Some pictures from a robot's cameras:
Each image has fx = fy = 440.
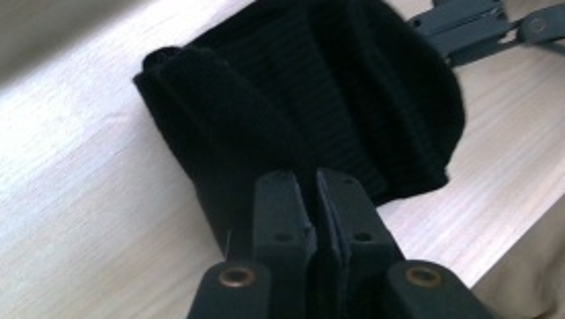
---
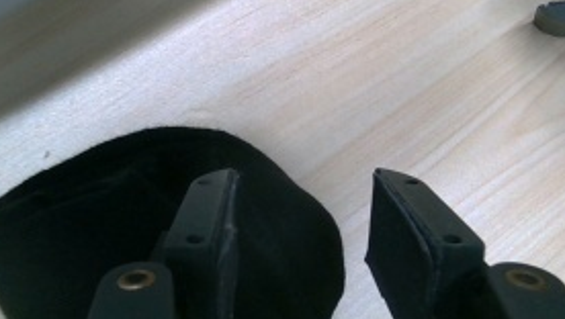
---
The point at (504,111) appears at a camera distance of 18.6 centimetres.
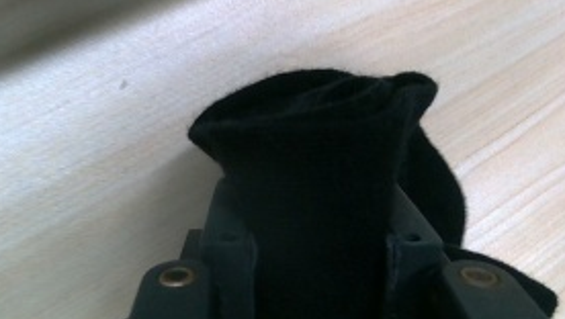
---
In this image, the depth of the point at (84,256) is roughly 12.2 centimetres.
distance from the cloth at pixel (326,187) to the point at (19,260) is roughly 8.9 centimetres
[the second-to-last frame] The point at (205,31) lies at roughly 15.0 centimetres from the camera.
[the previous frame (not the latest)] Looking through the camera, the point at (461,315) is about 7.6 centimetres away.
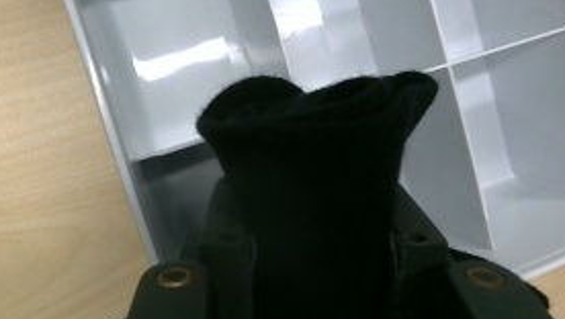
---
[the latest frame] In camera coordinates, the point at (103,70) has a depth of 11.5 centimetres.
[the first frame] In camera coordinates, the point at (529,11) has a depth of 21.4 centimetres.
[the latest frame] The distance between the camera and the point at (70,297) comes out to 19.0 centimetres.
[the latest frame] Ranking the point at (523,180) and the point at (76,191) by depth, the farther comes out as the point at (523,180).
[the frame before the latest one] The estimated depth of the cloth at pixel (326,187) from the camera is 8.3 centimetres.
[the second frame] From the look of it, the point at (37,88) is 13.4 centimetres from the camera.
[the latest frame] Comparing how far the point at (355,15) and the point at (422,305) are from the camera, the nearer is the point at (422,305).
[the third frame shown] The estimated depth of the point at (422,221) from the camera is 8.7 centimetres.
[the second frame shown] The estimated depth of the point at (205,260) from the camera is 7.0 centimetres.
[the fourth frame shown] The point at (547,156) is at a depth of 22.1 centimetres.
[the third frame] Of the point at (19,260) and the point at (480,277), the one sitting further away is the point at (19,260).
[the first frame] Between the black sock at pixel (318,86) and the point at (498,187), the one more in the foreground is the black sock at pixel (318,86).
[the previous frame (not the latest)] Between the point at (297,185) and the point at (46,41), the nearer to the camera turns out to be the point at (297,185).
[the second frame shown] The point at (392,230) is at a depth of 9.1 centimetres.
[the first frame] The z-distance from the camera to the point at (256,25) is 15.4 centimetres.
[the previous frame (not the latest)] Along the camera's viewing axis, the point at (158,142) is 12.7 centimetres out.
